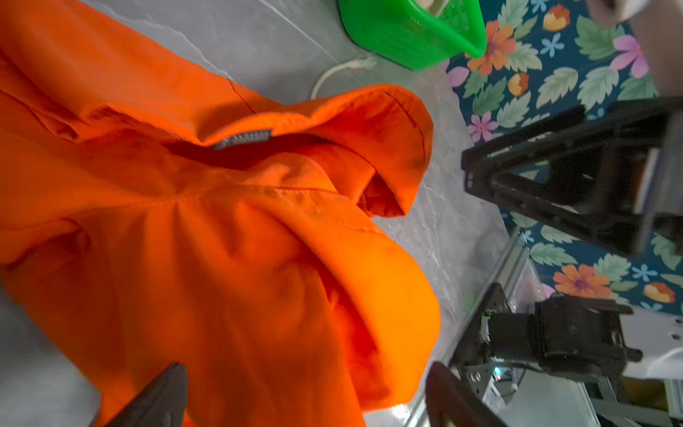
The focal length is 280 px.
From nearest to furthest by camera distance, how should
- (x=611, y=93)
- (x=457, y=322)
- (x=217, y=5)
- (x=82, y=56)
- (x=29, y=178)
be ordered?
(x=29, y=178) → (x=82, y=56) → (x=217, y=5) → (x=457, y=322) → (x=611, y=93)

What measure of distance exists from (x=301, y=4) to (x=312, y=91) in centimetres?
11.1

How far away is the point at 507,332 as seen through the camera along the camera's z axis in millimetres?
415

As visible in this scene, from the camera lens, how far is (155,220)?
0.375 feet

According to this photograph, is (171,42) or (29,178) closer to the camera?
(29,178)

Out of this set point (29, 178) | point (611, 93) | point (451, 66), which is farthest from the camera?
point (451, 66)

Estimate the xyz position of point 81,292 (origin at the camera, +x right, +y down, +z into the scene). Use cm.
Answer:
(-13.2, 3.8, 12.4)

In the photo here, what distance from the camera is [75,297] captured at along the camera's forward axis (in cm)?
12.3

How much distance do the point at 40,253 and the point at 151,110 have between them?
8.8cm

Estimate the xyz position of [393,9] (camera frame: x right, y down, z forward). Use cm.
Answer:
(5.7, -21.7, 33.0)

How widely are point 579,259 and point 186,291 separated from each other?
781 millimetres

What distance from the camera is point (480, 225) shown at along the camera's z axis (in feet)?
1.816

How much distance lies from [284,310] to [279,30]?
0.301 metres

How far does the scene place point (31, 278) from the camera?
4.75 inches

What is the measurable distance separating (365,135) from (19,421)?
0.848ft

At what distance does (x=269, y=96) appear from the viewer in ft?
0.899

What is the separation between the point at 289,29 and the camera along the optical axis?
1.039 feet

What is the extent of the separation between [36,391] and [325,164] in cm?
20.5

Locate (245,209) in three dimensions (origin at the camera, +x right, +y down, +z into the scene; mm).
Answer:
(-44, -2, 120)

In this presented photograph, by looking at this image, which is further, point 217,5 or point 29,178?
point 217,5

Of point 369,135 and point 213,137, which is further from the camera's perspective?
point 369,135

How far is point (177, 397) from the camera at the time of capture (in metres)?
0.079

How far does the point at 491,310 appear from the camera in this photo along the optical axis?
1.518ft
